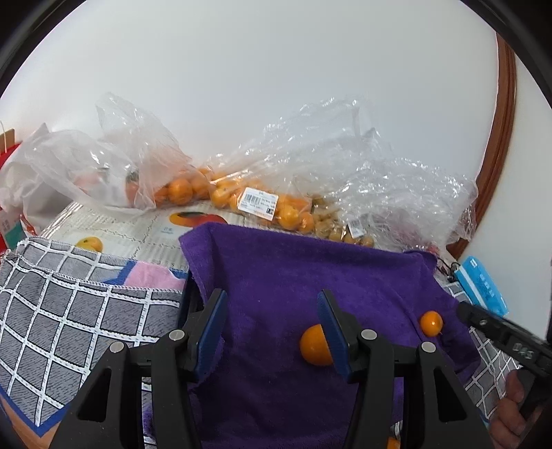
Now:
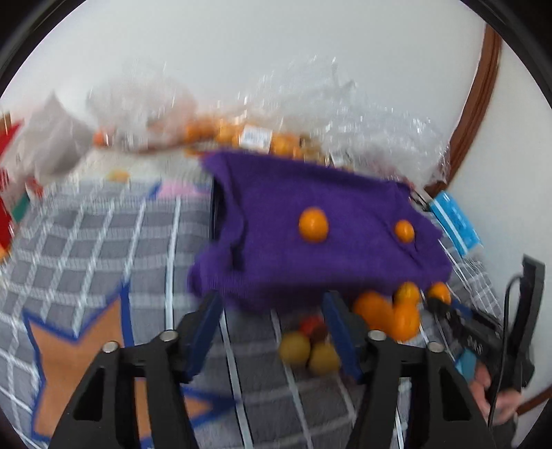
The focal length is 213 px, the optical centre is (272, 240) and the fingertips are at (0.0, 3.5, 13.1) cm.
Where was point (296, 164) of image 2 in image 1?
[305, 240]
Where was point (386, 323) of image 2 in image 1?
out of view
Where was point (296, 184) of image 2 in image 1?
[303, 268]
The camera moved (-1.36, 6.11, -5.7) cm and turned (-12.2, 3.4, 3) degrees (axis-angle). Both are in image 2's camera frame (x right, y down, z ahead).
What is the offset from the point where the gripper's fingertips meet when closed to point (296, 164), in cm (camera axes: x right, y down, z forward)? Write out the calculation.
Match in image 1: (305, 240)
Lens distortion: too large to triangulate
Estimated depth ≈ 29.9 cm
Right of the camera ≈ 3.5 cm
Down from the camera ≈ -11.2 cm
From the fingertips = (right, down, depth) − fingertips = (3.5, -11.2, 29.9) − (0.0, 3.5, 13.1) = (3.5, -14.7, 16.8) cm
Between the fingers? no
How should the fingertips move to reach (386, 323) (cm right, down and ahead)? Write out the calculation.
Match in image 1: out of view, so can't triangulate
Estimated depth ≈ 15.1 cm
Right of the camera ≈ 9.6 cm
Down from the camera ≈ 7.0 cm
From the fingertips = (right, down, depth) − fingertips = (9.6, 7.0, 15.1) − (0.0, 3.5, 13.1) = (9.6, 3.5, 2.0) cm
Between the fingers? no
